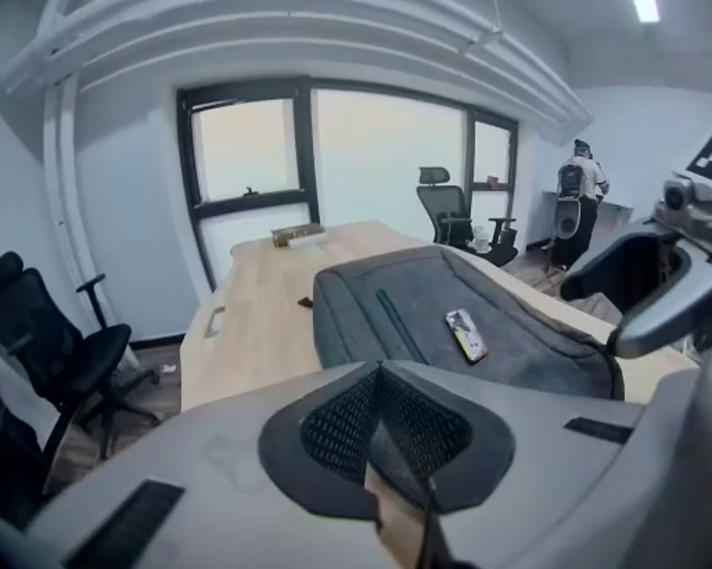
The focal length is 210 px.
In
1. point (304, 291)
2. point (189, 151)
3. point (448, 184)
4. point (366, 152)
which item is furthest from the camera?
point (448, 184)

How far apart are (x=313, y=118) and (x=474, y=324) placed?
1.62 m

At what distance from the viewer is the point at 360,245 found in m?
0.75

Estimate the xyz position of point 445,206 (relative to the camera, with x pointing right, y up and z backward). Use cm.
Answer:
(73.9, 63.7, -155.9)

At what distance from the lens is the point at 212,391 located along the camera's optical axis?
0.839 ft

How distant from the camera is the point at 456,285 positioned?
31.5 cm

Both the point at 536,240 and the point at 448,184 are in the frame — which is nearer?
the point at 448,184

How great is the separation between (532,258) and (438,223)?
177.6 cm

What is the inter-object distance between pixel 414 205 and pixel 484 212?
0.97 metres

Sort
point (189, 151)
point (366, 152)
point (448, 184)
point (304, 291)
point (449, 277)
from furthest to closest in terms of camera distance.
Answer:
point (448, 184), point (366, 152), point (189, 151), point (304, 291), point (449, 277)

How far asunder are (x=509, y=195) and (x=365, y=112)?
2.05 m

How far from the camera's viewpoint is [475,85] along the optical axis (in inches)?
44.78

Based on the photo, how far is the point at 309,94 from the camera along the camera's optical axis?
1.09m

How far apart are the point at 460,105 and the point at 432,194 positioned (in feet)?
3.35

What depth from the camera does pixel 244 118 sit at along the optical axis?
1081 millimetres

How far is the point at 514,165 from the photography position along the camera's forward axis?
1.88 m

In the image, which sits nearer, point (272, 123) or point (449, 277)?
point (449, 277)

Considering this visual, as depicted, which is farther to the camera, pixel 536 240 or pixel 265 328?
pixel 536 240

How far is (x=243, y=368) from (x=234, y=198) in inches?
55.47

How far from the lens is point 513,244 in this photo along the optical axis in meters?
2.12

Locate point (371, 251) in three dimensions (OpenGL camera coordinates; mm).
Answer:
(53, 111, -690)

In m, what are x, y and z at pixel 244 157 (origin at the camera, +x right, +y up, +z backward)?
(-0.794, 0.863, -1.212)

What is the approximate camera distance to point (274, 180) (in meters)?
1.36
